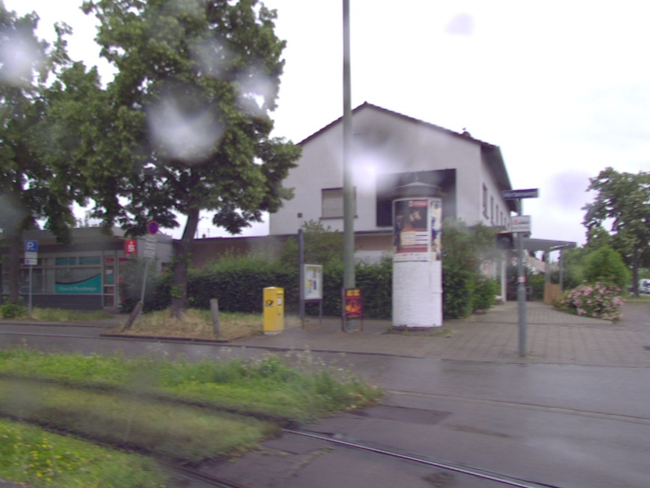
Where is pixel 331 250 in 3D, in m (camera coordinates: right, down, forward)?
(0.24, 0.30, 24.87)

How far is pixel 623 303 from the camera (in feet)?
75.9

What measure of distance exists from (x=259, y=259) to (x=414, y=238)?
35.5 ft

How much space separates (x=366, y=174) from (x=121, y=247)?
478 inches

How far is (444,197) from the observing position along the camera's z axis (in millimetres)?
16189

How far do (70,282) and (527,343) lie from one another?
22.6 metres

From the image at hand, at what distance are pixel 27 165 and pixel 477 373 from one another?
20.2 m

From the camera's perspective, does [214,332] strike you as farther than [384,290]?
No

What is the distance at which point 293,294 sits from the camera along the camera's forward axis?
21.9 metres

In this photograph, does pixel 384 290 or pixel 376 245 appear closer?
pixel 384 290

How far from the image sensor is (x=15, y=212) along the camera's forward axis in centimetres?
2076

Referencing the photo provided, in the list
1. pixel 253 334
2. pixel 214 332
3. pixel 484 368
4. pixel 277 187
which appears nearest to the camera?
pixel 484 368

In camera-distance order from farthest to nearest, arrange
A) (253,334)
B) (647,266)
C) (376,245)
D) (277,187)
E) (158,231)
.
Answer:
1. (647,266)
2. (376,245)
3. (277,187)
4. (158,231)
5. (253,334)

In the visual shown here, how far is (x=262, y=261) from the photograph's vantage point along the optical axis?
2487 centimetres

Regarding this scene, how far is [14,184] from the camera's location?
21.2 metres

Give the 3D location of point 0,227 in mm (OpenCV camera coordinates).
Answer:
(-12099, -618, 20326)

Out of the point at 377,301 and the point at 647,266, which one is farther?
the point at 647,266

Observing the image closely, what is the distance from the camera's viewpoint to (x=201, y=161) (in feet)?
57.1

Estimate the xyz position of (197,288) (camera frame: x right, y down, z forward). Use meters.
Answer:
(-5.49, 1.87, 23.77)

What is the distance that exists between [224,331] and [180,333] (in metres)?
1.29

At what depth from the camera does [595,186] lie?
5832 cm

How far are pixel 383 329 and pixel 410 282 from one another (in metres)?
2.29

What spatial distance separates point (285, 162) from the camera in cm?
1933
